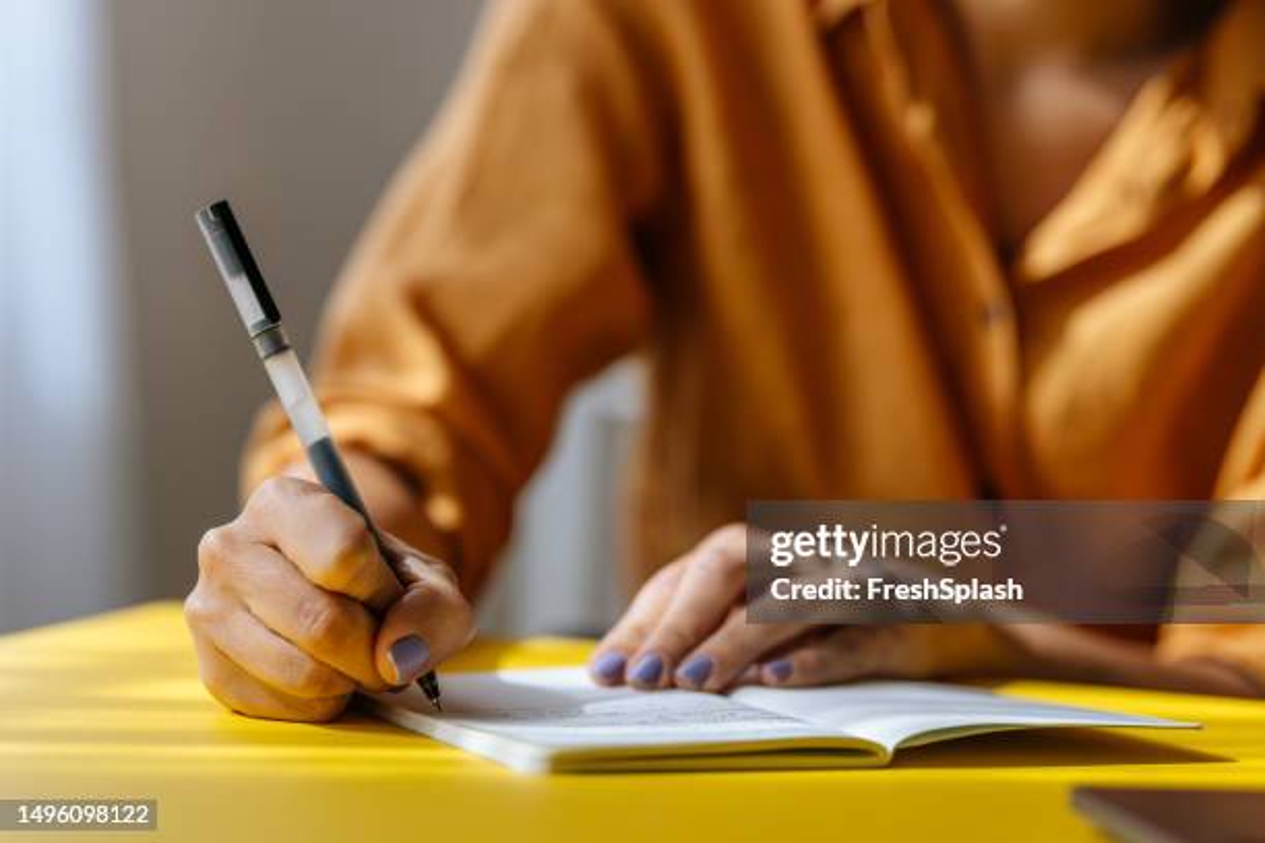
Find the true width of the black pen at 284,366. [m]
roughly 0.009 m

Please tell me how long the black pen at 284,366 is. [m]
roughly 0.160 m

